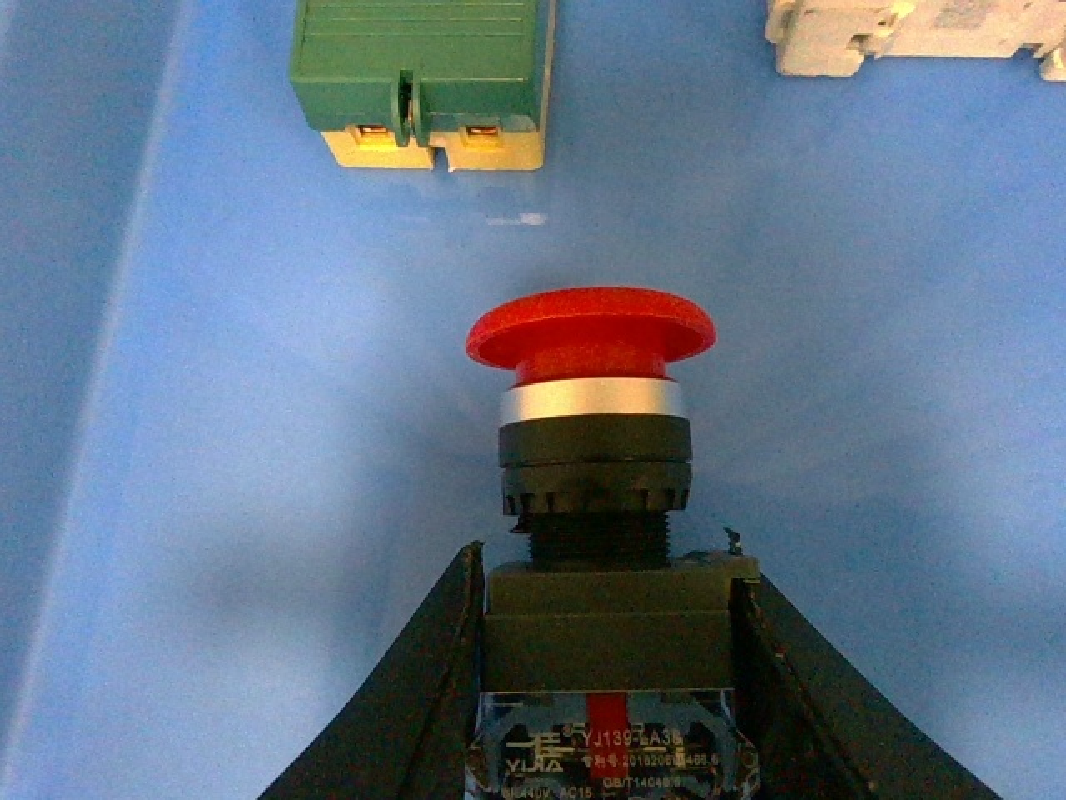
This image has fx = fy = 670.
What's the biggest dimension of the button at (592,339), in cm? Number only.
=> 3.4
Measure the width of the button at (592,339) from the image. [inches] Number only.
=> 0.4
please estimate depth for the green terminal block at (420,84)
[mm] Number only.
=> 106
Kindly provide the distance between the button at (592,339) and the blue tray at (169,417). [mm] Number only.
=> 87
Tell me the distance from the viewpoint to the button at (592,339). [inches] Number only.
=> 3.5
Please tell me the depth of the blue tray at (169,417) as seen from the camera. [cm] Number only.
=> 12.7
